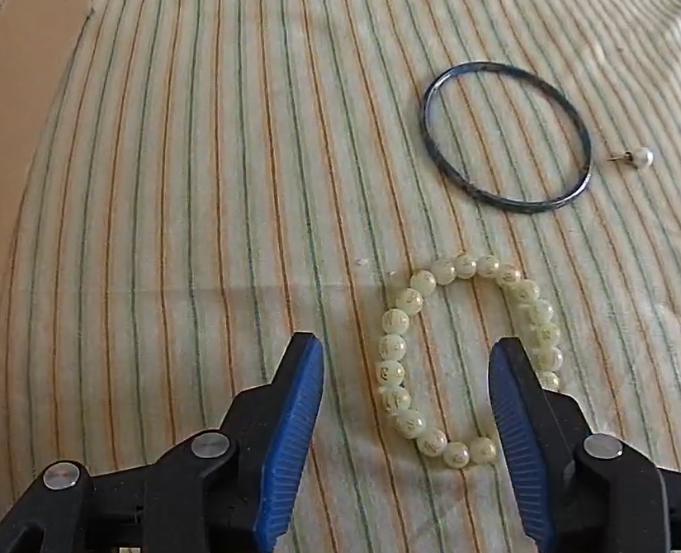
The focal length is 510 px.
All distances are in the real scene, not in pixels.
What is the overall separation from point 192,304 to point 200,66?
98mm

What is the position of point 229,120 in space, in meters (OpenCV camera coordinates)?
(-0.041, -0.055, 0.174)

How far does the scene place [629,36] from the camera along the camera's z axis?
21.2 centimetres

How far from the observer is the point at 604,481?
0.068m

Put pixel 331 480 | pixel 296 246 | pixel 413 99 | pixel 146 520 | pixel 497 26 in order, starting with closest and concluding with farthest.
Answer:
1. pixel 146 520
2. pixel 331 480
3. pixel 296 246
4. pixel 413 99
5. pixel 497 26

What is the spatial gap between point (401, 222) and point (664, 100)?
0.150 metres

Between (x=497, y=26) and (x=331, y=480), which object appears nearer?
(x=331, y=480)

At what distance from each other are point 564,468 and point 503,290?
88mm

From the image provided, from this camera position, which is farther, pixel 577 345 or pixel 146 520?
pixel 577 345

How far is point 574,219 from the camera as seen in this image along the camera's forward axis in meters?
0.167

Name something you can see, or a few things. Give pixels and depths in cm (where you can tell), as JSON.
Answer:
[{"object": "striped bed cover", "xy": [235, 163], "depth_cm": 16.7}, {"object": "pale bead bracelet", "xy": [466, 356]}]

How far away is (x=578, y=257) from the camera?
0.161 meters

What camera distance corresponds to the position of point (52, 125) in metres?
0.170

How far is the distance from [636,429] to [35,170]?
226 millimetres

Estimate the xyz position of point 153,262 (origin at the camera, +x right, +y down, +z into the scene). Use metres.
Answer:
(-0.058, -0.003, 0.152)

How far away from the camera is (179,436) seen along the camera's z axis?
0.437 feet

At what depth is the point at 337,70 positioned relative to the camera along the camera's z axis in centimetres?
18.6

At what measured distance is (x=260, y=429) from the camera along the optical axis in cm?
9.0
